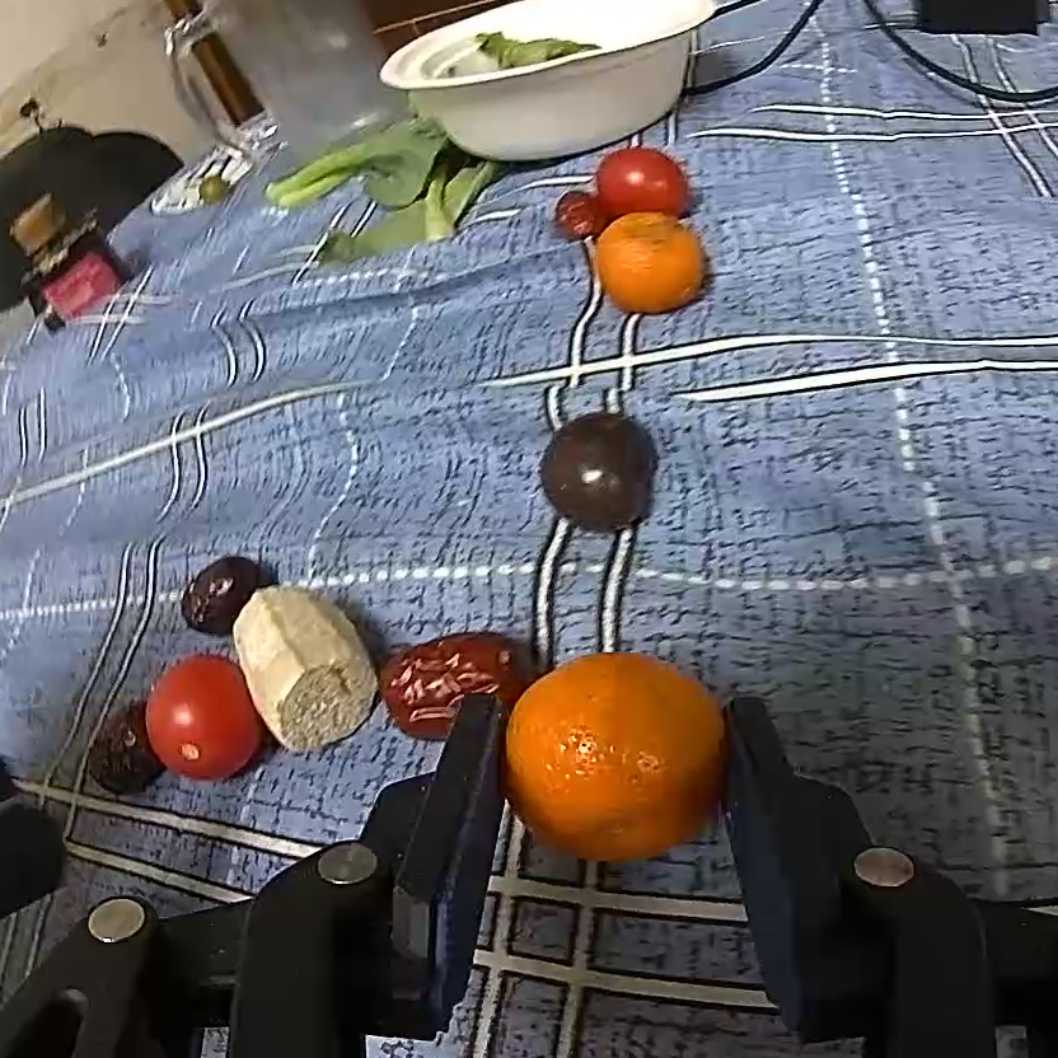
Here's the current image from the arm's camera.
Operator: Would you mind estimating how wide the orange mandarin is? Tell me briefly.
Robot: Close to 3.1 centimeters.
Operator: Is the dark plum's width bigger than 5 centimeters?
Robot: no
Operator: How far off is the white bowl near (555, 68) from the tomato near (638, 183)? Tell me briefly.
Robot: Somewhere around 6.4 centimeters.
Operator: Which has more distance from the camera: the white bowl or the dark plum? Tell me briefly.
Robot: the white bowl
